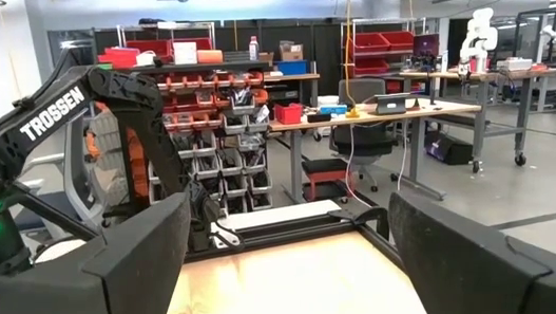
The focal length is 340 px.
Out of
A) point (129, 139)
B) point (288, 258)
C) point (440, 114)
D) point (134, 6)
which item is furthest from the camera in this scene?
point (134, 6)

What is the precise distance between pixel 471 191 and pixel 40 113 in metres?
3.38

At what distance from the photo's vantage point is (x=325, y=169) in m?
2.89

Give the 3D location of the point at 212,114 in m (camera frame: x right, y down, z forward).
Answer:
(-0.447, -0.286, 2.285)

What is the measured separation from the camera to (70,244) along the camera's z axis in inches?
30.10

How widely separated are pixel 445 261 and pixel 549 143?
17.909 feet

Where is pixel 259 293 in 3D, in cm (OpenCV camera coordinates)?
(-3.5, 24.1, 60.9)

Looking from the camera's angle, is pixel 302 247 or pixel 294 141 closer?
pixel 302 247

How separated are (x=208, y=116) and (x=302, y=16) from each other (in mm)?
3844

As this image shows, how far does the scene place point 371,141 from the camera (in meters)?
3.04

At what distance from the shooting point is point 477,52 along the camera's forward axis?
324.3 centimetres

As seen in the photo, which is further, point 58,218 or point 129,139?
point 129,139

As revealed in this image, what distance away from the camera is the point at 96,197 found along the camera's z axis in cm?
223.3

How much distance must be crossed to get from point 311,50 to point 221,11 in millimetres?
1572

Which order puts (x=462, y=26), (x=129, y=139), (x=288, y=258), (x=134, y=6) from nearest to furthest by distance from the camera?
(x=288, y=258) → (x=129, y=139) → (x=134, y=6) → (x=462, y=26)

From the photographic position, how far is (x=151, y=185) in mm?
2474

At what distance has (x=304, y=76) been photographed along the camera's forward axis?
176.34 inches

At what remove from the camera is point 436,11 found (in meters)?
5.50

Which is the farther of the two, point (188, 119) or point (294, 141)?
point (294, 141)

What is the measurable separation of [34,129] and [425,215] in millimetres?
427

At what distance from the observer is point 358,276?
65.0 cm

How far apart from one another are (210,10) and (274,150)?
2.59 metres

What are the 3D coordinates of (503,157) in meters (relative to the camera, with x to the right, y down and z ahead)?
(2.531, -0.003, 3.987)
